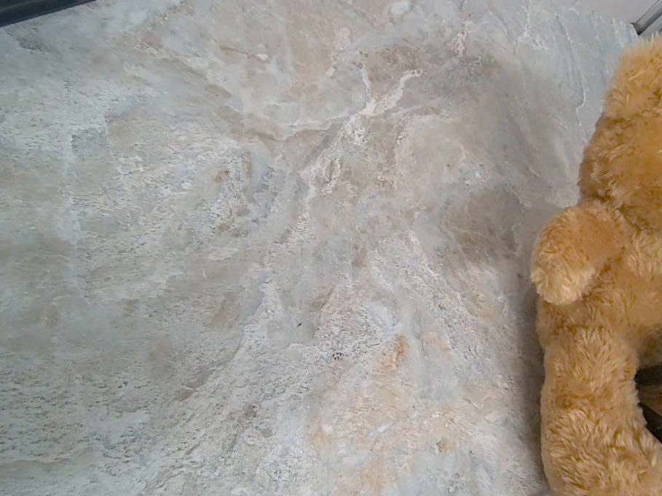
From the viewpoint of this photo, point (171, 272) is 0.274 meters away.
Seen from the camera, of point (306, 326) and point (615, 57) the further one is point (615, 57).
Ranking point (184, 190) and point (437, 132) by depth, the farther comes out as point (437, 132).
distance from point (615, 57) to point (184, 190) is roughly 0.605 meters
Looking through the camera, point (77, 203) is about 0.270 meters away.
